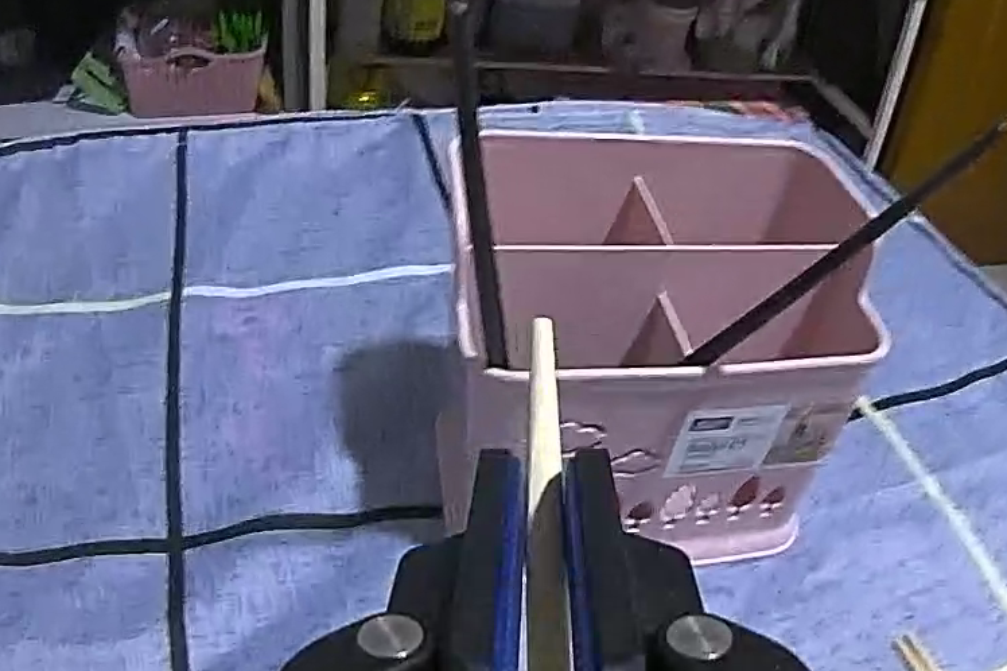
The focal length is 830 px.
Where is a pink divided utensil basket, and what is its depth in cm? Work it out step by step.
Pixel: (644, 244)
Opposite edges: (673, 138), (723, 560)
Apparent span = √((723 − 673)² + (560 − 138)²) = 425 px
Actual span ≈ 16.9 cm
Distance from the camera = focal length × actual span / apparent span = 830 × 16.9 / 425 = 33.0 cm
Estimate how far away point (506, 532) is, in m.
0.099
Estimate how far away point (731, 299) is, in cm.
29.7
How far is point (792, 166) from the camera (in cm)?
32.3
